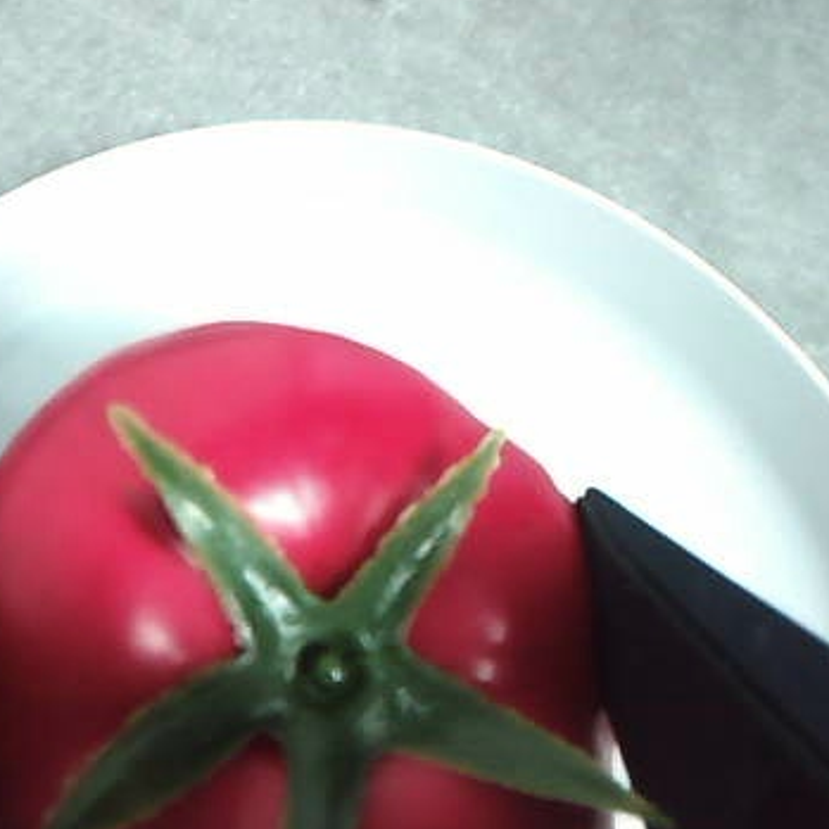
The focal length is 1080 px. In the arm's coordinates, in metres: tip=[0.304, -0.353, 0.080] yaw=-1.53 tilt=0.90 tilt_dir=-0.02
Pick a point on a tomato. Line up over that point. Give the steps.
Tomato: at (269, 504)
Going straight down, the gripper lands at: (295, 526)
Gap right in the picture ≈ -0.004 m
Gap up in the picture ≈ 0.000 m
Picture right, in the arm's axes = (cos(yaw), sin(yaw)) = (cos(-1.53), sin(-1.53)) = (0.041, -0.999)
Picture up, in the arm's axes = (-sin(yaw), cos(yaw)) = (0.999, 0.041)
Move = gap right × picture right + gap up × picture up = -0.004 × (0.041, -0.999) + 0.000 × (0.999, 0.041) = (0.000, 0.004) m
New position = tip + move = (0.304, -0.353) + (0.000, 0.004) = (0.304, -0.349) m
Distance to move = √(0.000² + 0.004²) = 0.004 m
Lined up before moving (within 0.02 m)? 0.004 < 0.02, so yes
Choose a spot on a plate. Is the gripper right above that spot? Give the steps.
Plate: at (457, 241)
Going straight down, the gripper lands at: (295, 526)
Gap right in the picture ≈ 0.034 m
Gap up in the picture ≈ 0.068 m
Picture right, in the arm's axes = (cos(yaw), sin(yaw)) = (cos(-1.53), sin(-1.53)) = (0.041, -0.999)
Picture up, in the arm's axes = (-sin(yaw), cos(yaw)) = (0.999, 0.041)
Move = gap right × picture right + gap up × picture up = 0.034 × (0.041, -0.999) + 0.068 × (0.999, 0.041) = (0.069, -0.031) m
New position = tip + move = (0.304, -0.353) + (0.069, -0.031) = (0.373, -0.384) m
Distance to move = √(0.069² + (-0.031)²) = 0.076 m
Lined up (within 0.02 m)? 0.076 ≥ 0.02, so no
